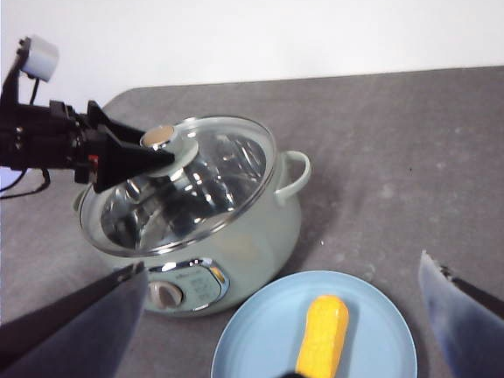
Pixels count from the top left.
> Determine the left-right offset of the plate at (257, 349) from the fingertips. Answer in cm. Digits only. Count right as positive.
-3.1
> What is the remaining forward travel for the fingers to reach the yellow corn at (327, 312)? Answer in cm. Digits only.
21.0
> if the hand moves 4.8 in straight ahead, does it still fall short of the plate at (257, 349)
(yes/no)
yes
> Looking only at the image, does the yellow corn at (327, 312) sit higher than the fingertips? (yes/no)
no
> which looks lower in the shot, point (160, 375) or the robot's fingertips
point (160, 375)
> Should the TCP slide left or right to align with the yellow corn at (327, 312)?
right
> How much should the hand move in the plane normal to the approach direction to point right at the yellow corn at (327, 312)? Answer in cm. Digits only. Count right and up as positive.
4.1, -17.9
